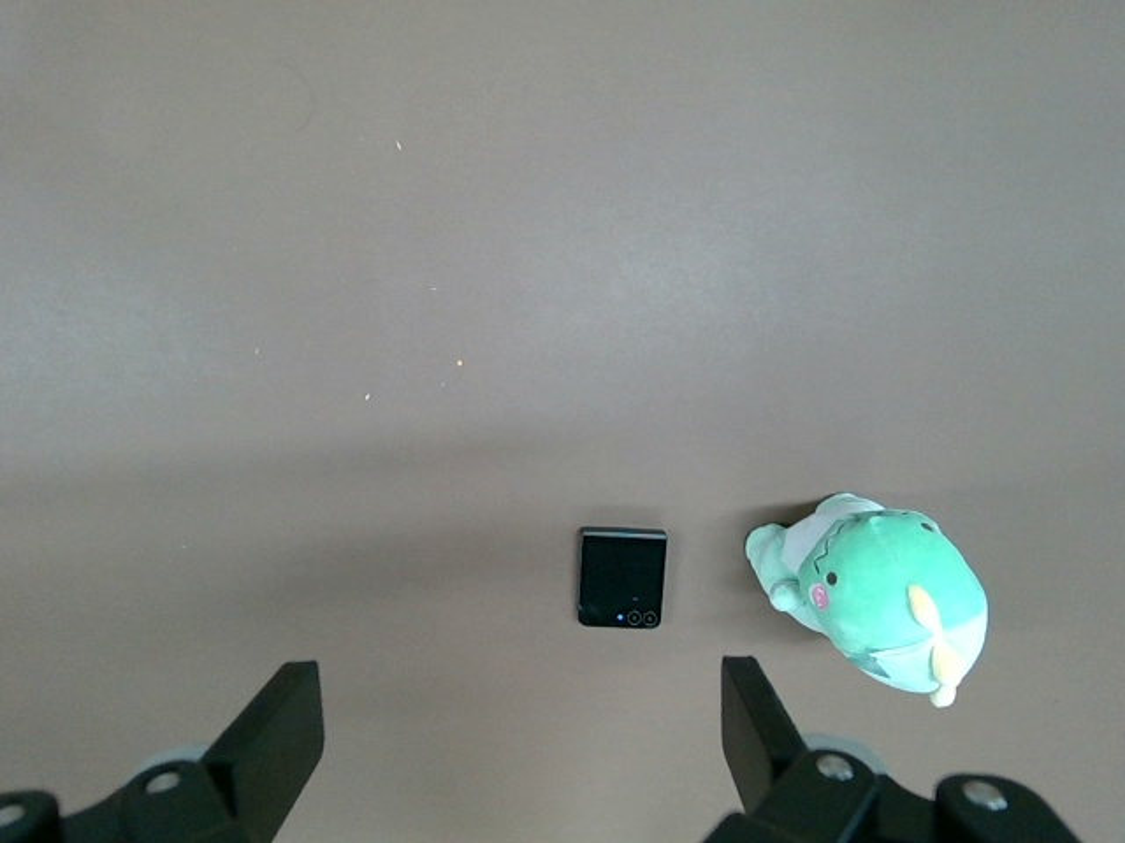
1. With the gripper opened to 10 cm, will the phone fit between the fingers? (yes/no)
Yes.
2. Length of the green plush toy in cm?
14.2
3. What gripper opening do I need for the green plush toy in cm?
9.9
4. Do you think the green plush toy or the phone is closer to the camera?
green plush toy
